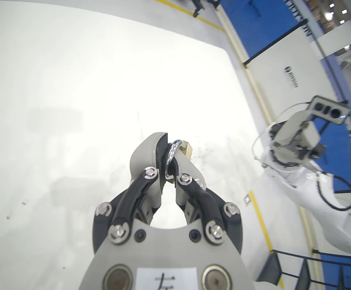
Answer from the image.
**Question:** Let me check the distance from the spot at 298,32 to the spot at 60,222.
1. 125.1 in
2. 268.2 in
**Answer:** 1.

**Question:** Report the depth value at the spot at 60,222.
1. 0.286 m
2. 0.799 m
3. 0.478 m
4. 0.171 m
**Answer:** 4.

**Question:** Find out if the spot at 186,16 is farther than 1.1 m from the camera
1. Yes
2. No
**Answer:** 1.

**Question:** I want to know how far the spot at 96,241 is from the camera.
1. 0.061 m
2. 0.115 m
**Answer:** 1.

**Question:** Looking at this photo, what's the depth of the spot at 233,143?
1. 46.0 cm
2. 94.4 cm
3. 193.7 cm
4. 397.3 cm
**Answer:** 1.

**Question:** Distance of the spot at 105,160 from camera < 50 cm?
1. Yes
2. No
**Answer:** 1.

